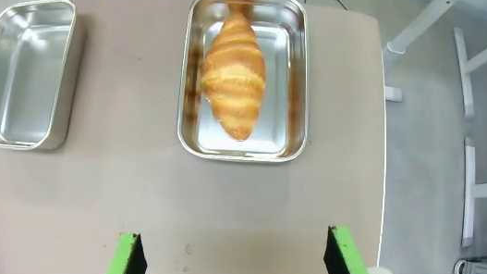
The croissant width?
A. 440 millimetres
B. 66 millimetres
C. 124 millimetres
D. 233 millimetres
Answer:
B
